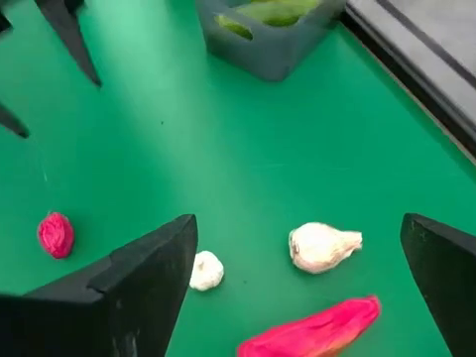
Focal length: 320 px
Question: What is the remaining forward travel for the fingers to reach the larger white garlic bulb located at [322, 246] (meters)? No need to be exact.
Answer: 0.14 meters

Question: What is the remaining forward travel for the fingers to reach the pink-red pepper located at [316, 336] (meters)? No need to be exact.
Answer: 0.08 meters

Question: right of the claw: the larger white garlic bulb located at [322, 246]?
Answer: yes

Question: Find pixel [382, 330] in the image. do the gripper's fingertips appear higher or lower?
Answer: higher

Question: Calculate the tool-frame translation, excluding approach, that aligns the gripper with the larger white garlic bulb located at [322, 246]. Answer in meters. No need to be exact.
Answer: 0.04 meters to the right, 0.09 meters down

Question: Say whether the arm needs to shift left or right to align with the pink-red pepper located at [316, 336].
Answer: right

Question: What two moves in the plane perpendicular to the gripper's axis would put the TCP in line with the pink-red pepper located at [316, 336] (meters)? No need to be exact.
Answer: 0.03 meters to the right, 0.14 meters down

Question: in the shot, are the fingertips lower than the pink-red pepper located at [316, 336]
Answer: no

